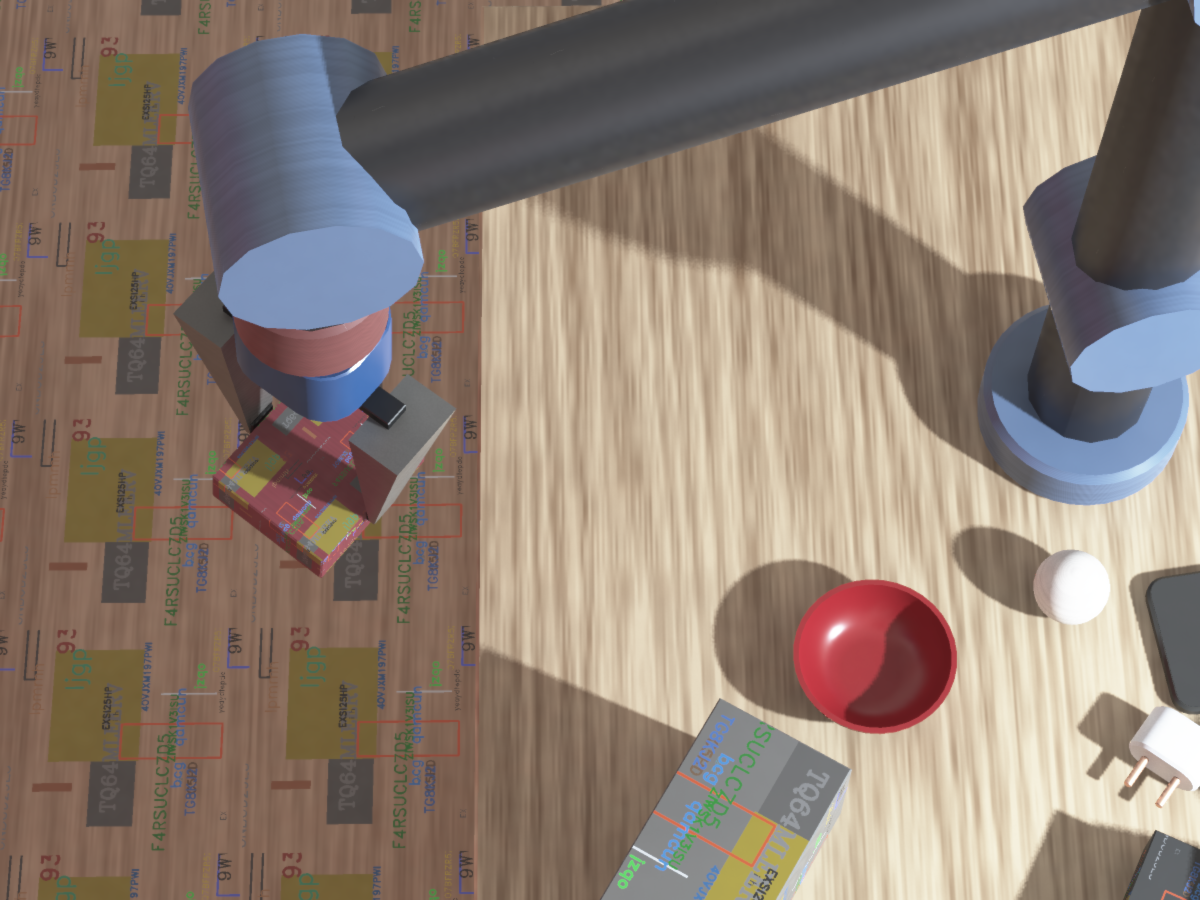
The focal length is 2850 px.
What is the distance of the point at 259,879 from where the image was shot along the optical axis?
2110mm

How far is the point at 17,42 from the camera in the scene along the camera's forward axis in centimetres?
241.6

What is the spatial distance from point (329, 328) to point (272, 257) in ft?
0.322

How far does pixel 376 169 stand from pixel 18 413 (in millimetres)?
1182

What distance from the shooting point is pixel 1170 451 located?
153.1cm

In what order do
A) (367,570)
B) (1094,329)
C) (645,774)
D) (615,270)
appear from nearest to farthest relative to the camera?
1. (1094,329)
2. (645,774)
3. (615,270)
4. (367,570)

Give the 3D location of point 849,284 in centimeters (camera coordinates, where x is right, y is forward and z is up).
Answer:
(14.1, 160.8, 9.3)

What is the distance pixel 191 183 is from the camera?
235.8cm

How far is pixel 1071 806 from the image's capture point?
1.479m

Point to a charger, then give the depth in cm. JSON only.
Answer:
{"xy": [1167, 751], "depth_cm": 146.5}

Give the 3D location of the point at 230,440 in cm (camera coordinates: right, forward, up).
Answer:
(-29.3, 226.0, 0.8)

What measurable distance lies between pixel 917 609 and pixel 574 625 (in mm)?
182

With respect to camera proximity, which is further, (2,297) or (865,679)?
(2,297)

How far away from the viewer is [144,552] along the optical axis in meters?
2.220

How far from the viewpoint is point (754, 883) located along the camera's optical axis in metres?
1.386

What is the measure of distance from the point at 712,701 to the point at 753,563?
0.270 feet

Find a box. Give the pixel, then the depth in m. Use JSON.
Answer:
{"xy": [298, 485], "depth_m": 1.423}

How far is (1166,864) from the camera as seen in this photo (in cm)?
143.0

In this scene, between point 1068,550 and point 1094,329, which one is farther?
point 1068,550
